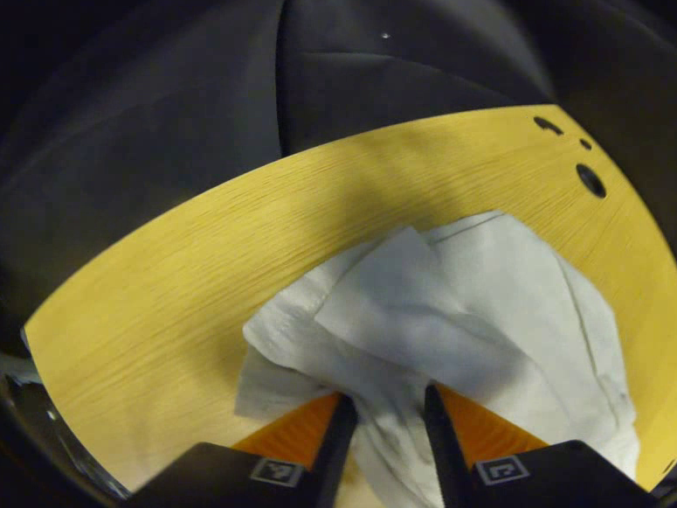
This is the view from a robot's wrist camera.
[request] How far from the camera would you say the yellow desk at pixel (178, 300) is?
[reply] 147 mm
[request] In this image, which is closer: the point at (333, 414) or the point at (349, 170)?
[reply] the point at (333, 414)
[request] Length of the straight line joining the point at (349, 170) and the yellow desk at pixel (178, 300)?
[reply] 150 mm
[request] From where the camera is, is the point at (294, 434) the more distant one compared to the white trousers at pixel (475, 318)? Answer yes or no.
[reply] no
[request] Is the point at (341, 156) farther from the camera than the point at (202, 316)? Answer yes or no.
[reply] yes
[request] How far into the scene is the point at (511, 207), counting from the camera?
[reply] 191 mm
